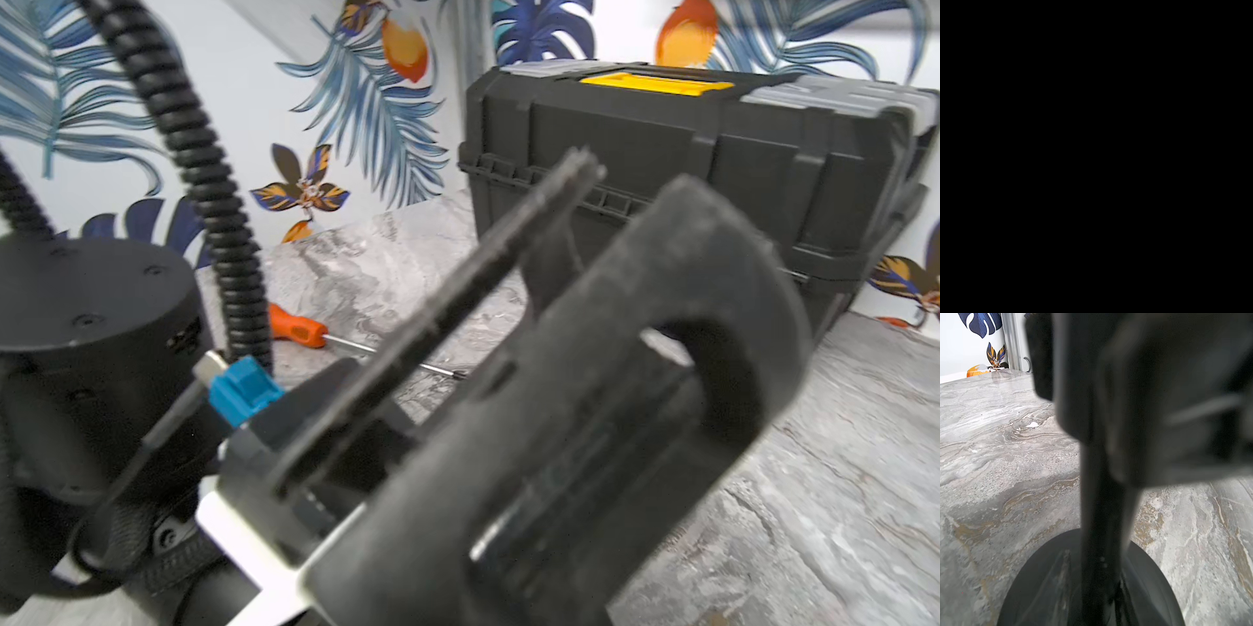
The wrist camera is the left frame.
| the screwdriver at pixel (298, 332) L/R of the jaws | Left. |
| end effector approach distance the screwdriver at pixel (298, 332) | 12.5 in. |
